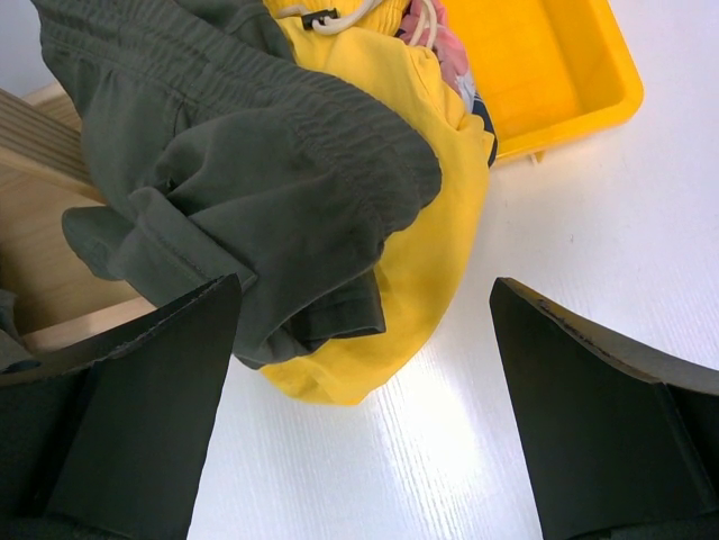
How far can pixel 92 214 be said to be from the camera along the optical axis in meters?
0.30

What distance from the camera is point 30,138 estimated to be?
28.9 centimetres

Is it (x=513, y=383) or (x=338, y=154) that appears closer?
(x=513, y=383)

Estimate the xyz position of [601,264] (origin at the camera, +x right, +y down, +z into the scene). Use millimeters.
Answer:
(186, 15, 336)

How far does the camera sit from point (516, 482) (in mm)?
316

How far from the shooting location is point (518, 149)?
30.0 cm

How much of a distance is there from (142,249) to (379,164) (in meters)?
0.11

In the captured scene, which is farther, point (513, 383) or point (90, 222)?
point (90, 222)

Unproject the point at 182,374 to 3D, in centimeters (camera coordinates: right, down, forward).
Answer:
(-4.3, 3.1, 10.5)

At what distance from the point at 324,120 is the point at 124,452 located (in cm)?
16.1

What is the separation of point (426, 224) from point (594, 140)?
0.20 m

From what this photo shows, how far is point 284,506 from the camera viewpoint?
0.35 meters

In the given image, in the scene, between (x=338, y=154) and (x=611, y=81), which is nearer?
(x=338, y=154)

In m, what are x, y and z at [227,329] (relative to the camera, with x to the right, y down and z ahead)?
(-0.042, 0.026, 0.138)

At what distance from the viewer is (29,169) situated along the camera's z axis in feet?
0.95

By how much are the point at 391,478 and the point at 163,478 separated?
0.28 metres

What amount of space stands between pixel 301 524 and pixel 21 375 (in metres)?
0.34

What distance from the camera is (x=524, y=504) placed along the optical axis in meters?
0.31

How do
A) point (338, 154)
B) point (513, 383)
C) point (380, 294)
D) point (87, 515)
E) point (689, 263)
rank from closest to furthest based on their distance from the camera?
point (87, 515) → point (513, 383) → point (338, 154) → point (380, 294) → point (689, 263)

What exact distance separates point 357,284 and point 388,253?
31 millimetres

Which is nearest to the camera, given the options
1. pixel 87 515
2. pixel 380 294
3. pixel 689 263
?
pixel 87 515

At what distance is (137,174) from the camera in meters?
0.25

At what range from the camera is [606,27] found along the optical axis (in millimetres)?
308
